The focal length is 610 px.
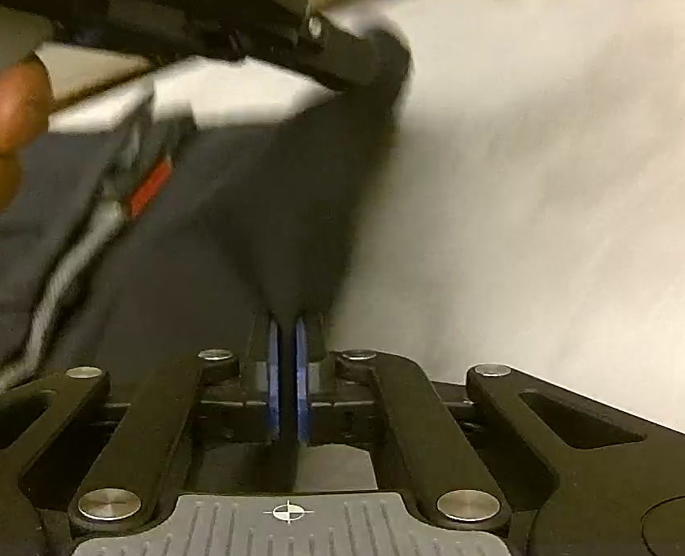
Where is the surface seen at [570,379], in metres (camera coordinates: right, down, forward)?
(0.087, 0.041, 0.220)

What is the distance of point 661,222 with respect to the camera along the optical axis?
247mm

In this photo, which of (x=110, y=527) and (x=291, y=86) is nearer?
(x=110, y=527)

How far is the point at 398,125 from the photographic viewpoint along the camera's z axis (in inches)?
14.56

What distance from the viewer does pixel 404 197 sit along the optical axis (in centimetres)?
32.4

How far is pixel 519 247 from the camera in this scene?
27.2cm

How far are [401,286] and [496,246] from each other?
0.049 metres

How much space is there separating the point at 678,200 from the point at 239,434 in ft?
0.791

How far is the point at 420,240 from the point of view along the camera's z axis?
0.299m

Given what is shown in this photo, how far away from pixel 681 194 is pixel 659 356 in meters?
0.089

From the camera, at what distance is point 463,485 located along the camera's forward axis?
66 millimetres

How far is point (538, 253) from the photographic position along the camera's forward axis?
0.265 metres

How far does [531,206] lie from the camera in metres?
0.286

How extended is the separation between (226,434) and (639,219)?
0.751 ft

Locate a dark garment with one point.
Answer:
(202,240)

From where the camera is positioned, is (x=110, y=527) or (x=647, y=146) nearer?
(x=110, y=527)

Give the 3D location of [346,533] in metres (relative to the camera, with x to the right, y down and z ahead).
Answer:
(0.001, 0.027, 0.060)
